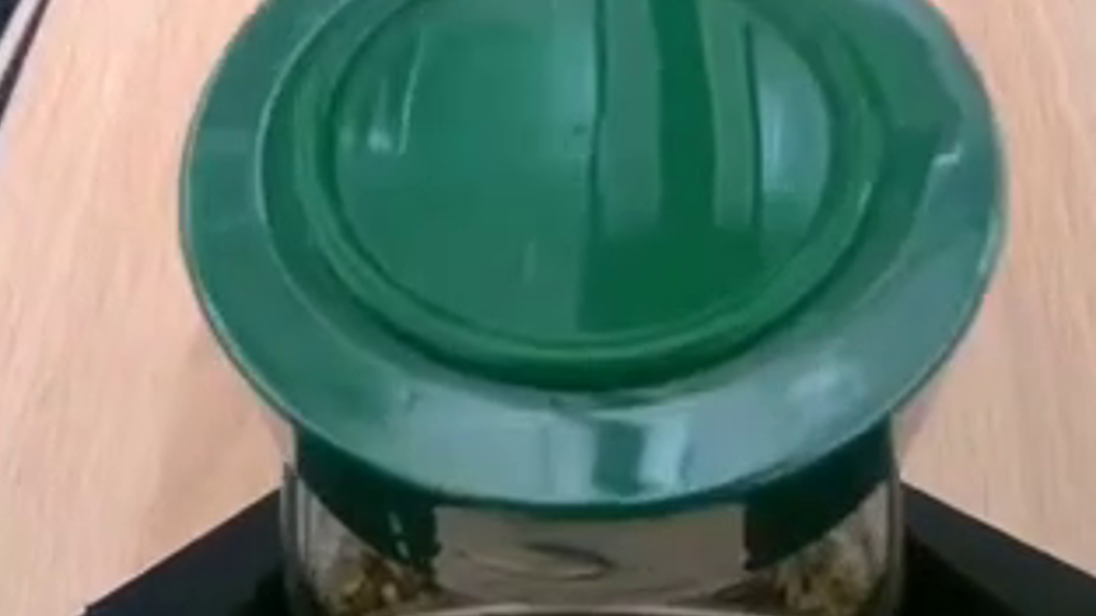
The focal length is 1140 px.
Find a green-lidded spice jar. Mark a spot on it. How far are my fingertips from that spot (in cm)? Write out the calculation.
Where the fingertips would meet: pixel (594, 519), depth ≈ 11.0 cm
Green-lidded spice jar: pixel (586, 138), depth ≈ 6.6 cm
Ahead = object depth - fingertip depth = 6.6 - 11.0 = -4.4 cm
Right of the fingertips ≈ -0.4 cm
Down from the fingertips ≈ -3.0 cm
Distance = √(ahead² + right² + down²) = √((-4.4)² + (-0.4)² + (-3.0)²) = 5.3 cm
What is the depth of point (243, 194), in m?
0.07
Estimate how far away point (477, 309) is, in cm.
6.1
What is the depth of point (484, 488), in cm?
5.8
